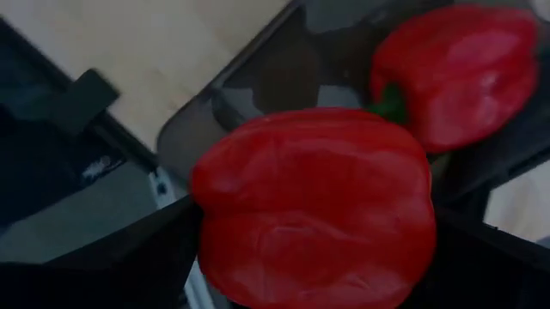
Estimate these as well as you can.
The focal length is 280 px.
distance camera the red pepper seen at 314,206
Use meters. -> around 0.077m
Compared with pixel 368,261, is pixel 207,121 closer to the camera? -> no
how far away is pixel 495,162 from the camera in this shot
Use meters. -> around 0.151m
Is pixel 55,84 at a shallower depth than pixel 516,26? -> no
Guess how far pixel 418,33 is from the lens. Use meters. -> around 0.145m
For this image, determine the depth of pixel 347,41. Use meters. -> around 0.190m
